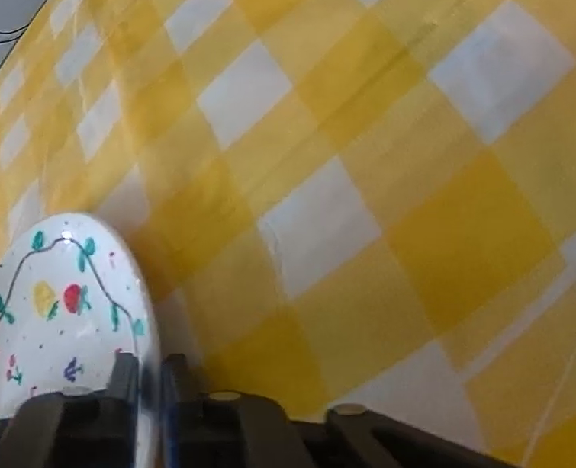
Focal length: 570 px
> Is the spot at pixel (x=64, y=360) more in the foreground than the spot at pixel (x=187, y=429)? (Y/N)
N
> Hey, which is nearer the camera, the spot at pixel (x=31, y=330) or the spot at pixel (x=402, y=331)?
the spot at pixel (x=402, y=331)
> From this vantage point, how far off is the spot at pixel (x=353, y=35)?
15.8 centimetres
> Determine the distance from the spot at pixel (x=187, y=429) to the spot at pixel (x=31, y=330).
11.7 centimetres
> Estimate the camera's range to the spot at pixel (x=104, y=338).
16.7 centimetres
